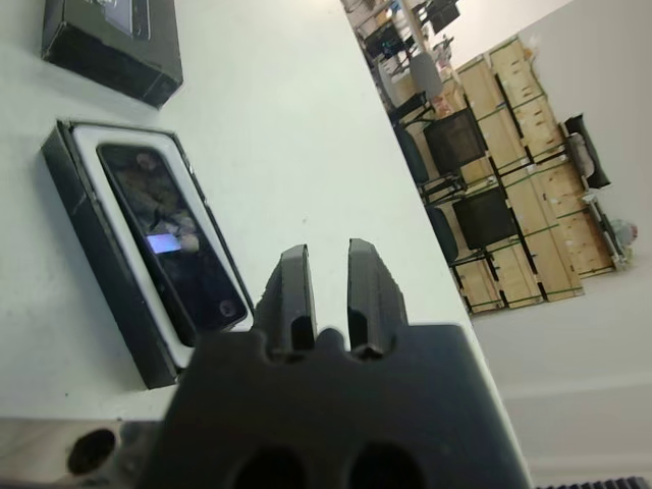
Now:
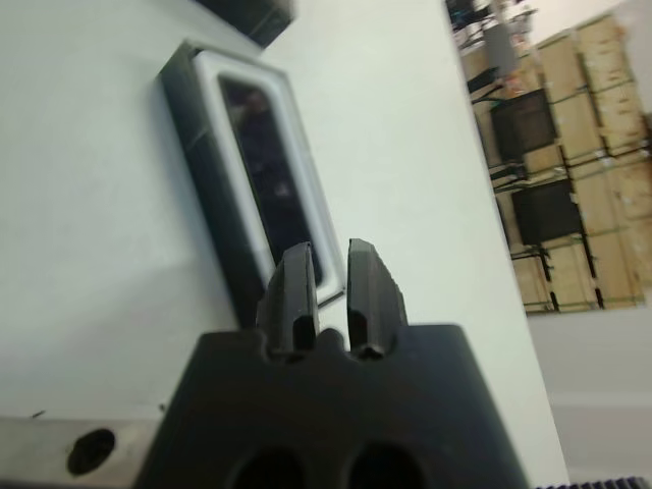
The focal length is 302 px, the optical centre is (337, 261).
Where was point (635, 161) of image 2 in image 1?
[555, 165]
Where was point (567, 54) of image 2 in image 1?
[484, 76]
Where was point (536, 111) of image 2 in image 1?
[464, 128]
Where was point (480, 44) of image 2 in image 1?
[408, 71]
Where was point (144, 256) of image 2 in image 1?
[29, 323]
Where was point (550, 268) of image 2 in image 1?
[496, 268]
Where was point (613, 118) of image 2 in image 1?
[532, 129]
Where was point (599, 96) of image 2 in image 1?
[517, 110]
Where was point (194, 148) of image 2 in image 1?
[76, 214]
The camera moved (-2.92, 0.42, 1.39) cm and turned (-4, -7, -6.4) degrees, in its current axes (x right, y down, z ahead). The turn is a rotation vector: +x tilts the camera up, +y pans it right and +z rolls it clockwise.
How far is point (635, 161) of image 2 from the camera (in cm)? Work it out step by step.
In image 1: (555, 165)
Lens distortion: too large to triangulate
Depth: about 219.6 cm
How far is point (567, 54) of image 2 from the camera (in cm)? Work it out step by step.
In image 1: (484, 76)
Lens distortion: too large to triangulate
Depth: about 237.1 cm
